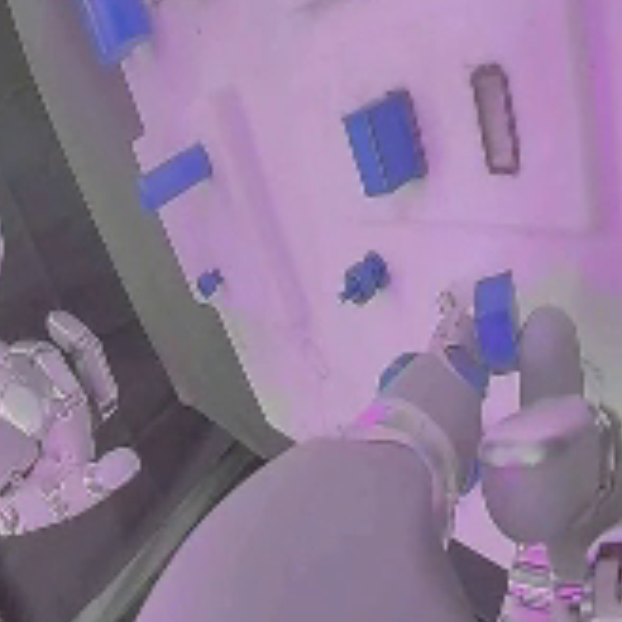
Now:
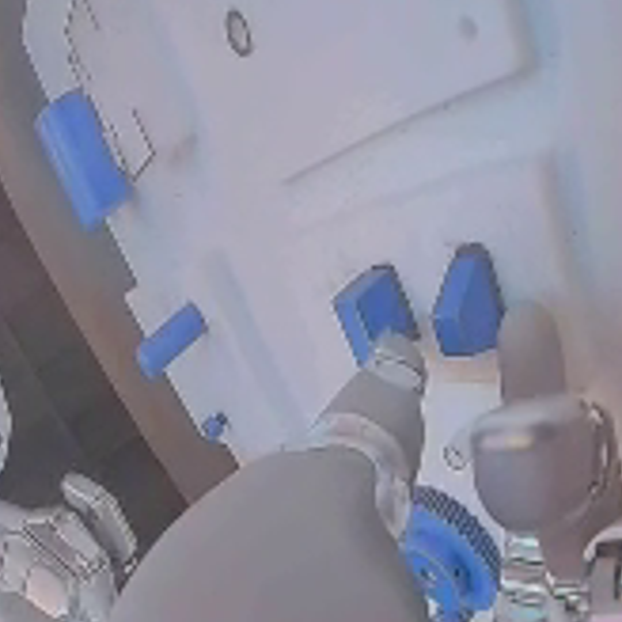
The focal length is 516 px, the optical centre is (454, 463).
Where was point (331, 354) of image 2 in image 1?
[337, 188]
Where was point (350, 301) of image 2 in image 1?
[361, 123]
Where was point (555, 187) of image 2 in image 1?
[579, 13]
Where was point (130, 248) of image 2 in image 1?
[141, 90]
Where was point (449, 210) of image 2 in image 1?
[470, 31]
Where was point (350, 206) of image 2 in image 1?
[371, 30]
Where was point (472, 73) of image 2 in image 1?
out of view
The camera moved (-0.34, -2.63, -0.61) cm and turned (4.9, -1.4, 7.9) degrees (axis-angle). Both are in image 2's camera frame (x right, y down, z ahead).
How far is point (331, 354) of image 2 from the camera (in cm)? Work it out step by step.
Match in image 1: (337, 188)
Lens distortion: too large to triangulate
Depth by eye ≈ 20.7 cm
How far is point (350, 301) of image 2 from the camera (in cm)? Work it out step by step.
Match in image 1: (361, 123)
Lens distortion: too large to triangulate
Depth by eye ≈ 14.7 cm
